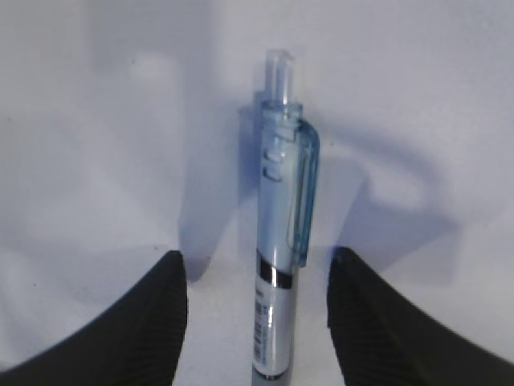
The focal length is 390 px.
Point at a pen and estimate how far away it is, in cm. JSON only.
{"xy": [290, 148], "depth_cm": 10.0}
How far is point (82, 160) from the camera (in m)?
0.118
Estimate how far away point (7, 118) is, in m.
0.116
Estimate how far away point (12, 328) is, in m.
0.145
